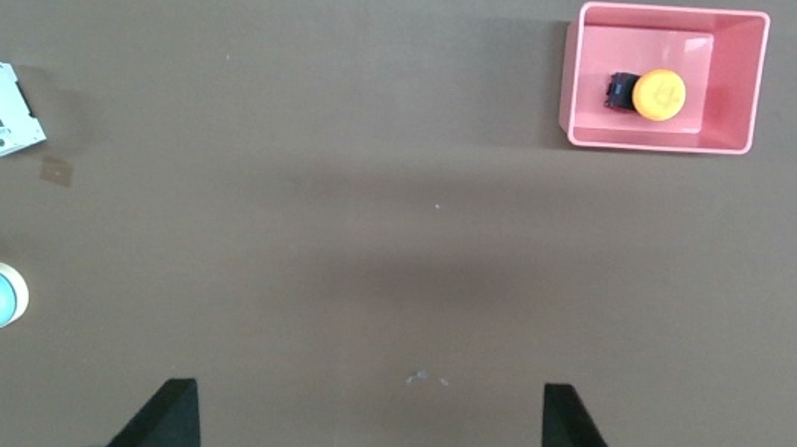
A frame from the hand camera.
(1) How far ahead of your fingertips is the yellow cap near [658, 91], counting only the way the gripper faces? Roughly is fine. Don't use digits.
Solution: two hundred eighty-six millimetres
(2) Move the jaws to point at the yellow cap near [658, 91]: how far each way? Roughly is fine. Don't use digits.
Solution: one hundred ninety-six millimetres right; ninety-eight millimetres up
